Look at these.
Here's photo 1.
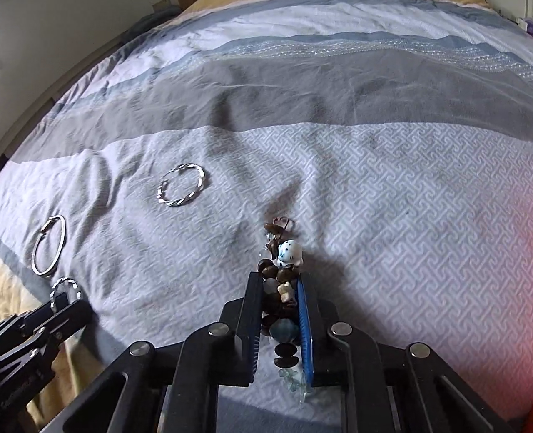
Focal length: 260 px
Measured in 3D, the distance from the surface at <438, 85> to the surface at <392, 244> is 17cm.
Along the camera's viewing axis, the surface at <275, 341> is 11cm out.
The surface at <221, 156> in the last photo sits 19cm from the camera.
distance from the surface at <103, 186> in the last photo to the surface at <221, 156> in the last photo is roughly 13cm
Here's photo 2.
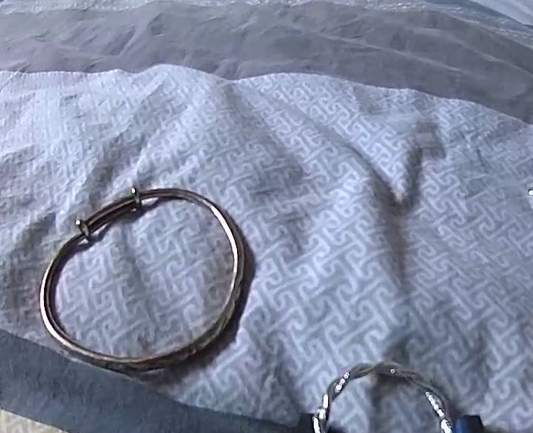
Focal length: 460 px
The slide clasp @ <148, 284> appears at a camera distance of 14cm.
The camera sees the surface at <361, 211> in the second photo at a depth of 16cm.
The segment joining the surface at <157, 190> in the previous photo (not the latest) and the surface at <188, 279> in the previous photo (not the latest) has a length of 8cm.
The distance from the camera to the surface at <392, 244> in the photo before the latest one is 12cm.
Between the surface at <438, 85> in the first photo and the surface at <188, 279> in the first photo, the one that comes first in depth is the surface at <188, 279> in the first photo.
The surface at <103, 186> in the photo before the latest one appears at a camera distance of 21cm.
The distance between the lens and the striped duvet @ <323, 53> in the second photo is 27cm.
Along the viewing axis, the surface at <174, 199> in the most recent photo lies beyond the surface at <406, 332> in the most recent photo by 5cm.
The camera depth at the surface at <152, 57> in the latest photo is 28cm.
